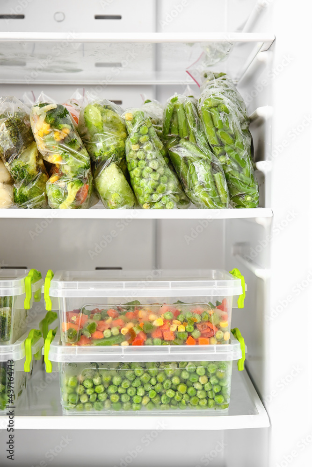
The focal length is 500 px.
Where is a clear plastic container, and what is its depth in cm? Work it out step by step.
Pixel: (145, 306)
Opposite edges: (46, 306), (242, 306)
Apparent size = 242 − 46 = 196 px
True size ≈ 24.7 cm
Distance from the camera = focal length × true size ÷ apparent size = 500 × 24.7 ÷ 196 = 63.0 cm
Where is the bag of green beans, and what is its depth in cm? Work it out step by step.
Pixel: (229, 137)
Opposite edges: (212, 73), (249, 207)
Apparent size = √((249 − 212)² + (207 − 73)²) = 139 px
True size ≈ 17.8 cm
Distance from the camera = focal length × true size ÷ apparent size = 500 × 17.8 ÷ 139 = 64.0 cm
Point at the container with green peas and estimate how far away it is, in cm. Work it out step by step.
Pixel: (145, 378)
Opposite edges: (60, 380), (242, 367)
Apparent size = √((242 − 60)² + (380 − 367)²) = 182 px
True size ≈ 22.8 cm
Distance from the camera = focal length × true size ÷ apparent size = 500 × 22.8 ÷ 182 = 62.6 cm
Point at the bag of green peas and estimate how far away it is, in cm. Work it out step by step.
Pixel: (150, 166)
Opposite edges: (129, 109), (167, 208)
Apparent size = √((167 − 129)² + (208 − 109)²) = 106 px
True size ≈ 13.3 cm
Distance from the camera = focal length × true size ÷ apparent size = 500 × 13.3 ÷ 106 = 62.7 cm
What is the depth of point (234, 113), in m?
0.636
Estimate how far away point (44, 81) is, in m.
0.788
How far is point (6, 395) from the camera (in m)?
0.634
